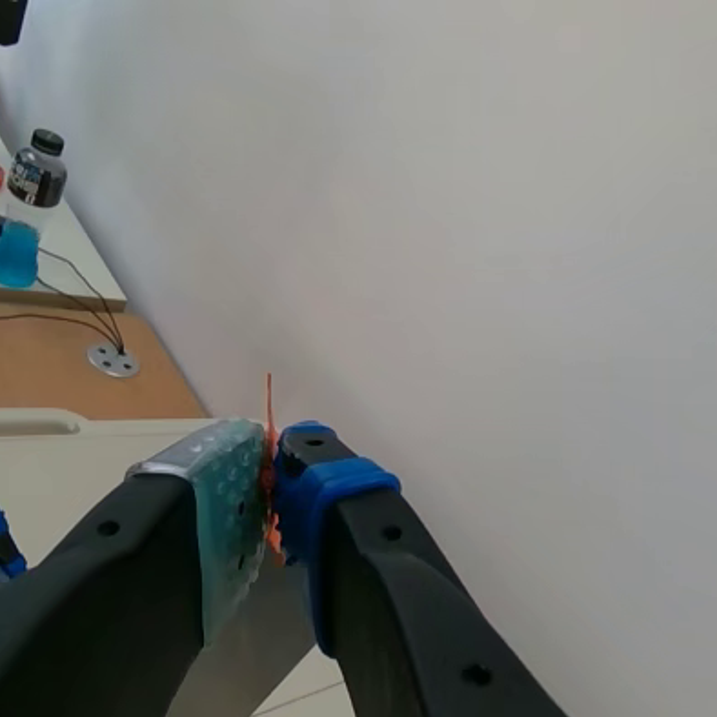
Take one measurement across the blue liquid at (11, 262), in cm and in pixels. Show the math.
Actual size ≈ 8.9 cm
Edges: (11, 222), (11, 286)
Apparent size = 286 - 222 = 64 px
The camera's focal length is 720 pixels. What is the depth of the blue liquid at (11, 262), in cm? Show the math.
Distance from the camera = focal length * actual size / apparent size = 720 * 8.9 / 64 = 100.1 cm
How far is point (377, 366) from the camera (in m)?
0.81
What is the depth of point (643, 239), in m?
0.60
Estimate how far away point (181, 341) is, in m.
1.08
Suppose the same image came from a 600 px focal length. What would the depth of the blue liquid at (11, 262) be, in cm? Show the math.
Distance from the camera = focal length * actual size / apparent size = 600 * 8.9 / 64 = 83.4 cm
